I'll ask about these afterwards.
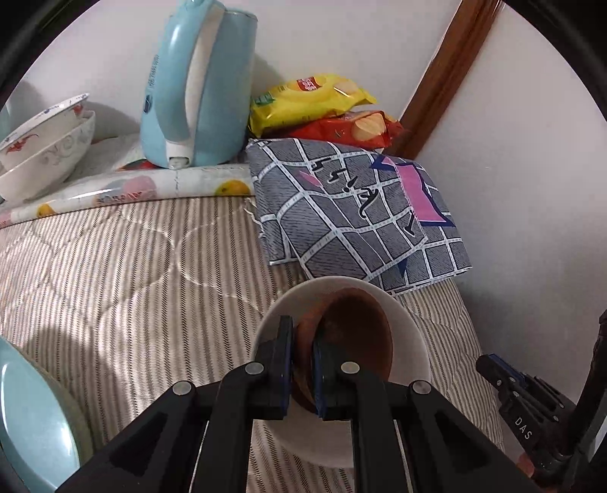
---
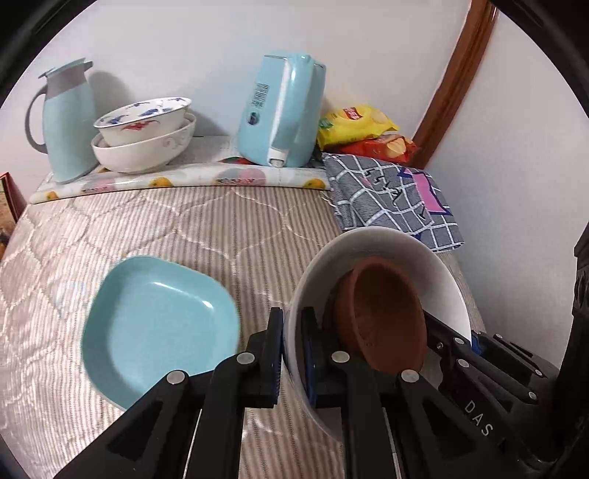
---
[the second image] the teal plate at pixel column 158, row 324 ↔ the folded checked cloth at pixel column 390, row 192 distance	383 mm
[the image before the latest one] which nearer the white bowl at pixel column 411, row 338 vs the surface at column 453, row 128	the white bowl at pixel column 411, row 338
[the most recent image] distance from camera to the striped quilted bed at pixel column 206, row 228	278 mm
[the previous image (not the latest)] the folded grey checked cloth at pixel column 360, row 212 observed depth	232 mm
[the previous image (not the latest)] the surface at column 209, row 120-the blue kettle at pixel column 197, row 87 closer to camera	the blue kettle at pixel column 197, row 87
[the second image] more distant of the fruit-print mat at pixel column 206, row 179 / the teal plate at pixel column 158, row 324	the fruit-print mat
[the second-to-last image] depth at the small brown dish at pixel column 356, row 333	125 mm
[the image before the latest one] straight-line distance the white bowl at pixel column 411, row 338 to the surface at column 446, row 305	152 mm
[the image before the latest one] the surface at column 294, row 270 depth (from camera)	215 mm
